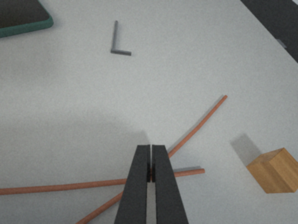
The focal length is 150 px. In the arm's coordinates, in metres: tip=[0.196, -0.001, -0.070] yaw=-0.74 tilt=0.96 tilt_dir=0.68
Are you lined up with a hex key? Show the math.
Hex key: at (114, 42)
Spot straight below the gripper: (148, 157)
Offset right in the image: about -0.040 m
Offset up in the image: about 0.122 m
Image right, in the arm's axes = (cos(yaw), sin(yaw)) = (cos(-0.74), sin(-0.74)) = (0.738, -0.674)
Image up, in the arm's axes = (-sin(yaw), cos(yaw)) = (0.674, 0.738)
Move = offset right * image right + offset up * image up = -0.040 * (0.738, -0.674) + 0.122 * (0.674, 0.738) = (0.053, 0.117) m
New position = tip + move = (0.196, -0.001) + (0.053, 0.117) = (0.249, 0.116) m
Distance to move = sqrt(0.053^2 + 0.117^2) = 0.128 m
Lined up (within 0.02 m)? 0.128 >= 0.02, so no
